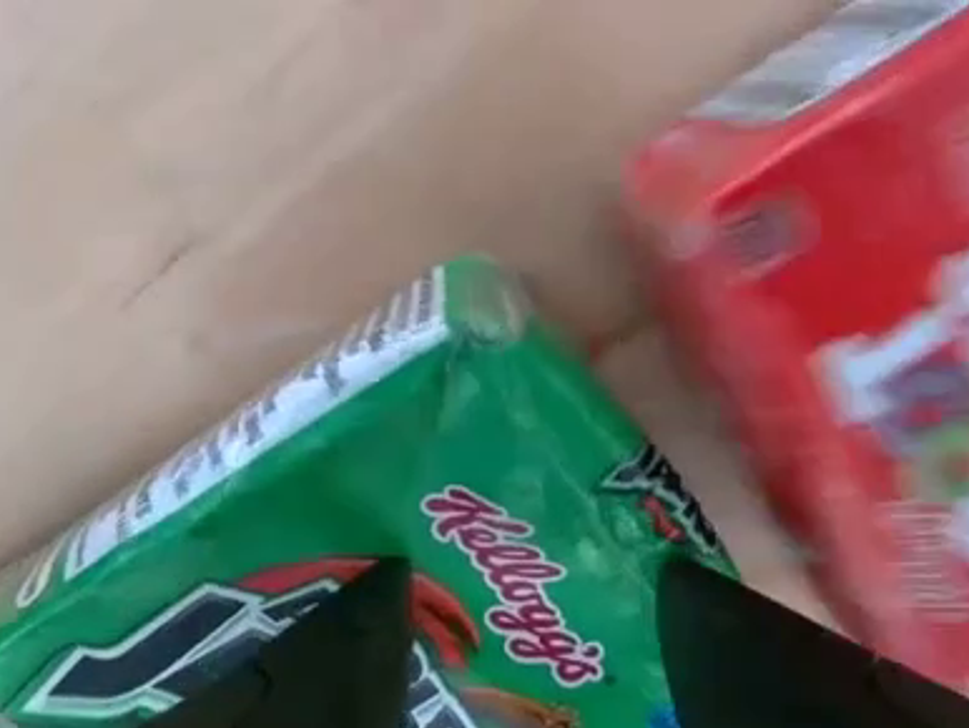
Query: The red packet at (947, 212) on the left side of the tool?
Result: No
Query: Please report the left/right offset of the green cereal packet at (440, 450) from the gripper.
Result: About 13 mm left, I think.
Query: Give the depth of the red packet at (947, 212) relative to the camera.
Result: I'd say 69 mm.
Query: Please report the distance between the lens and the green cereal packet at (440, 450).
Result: The green cereal packet at (440, 450) sits about 93 mm away.
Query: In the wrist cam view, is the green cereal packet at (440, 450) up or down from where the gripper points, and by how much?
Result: Should be 24 mm up.
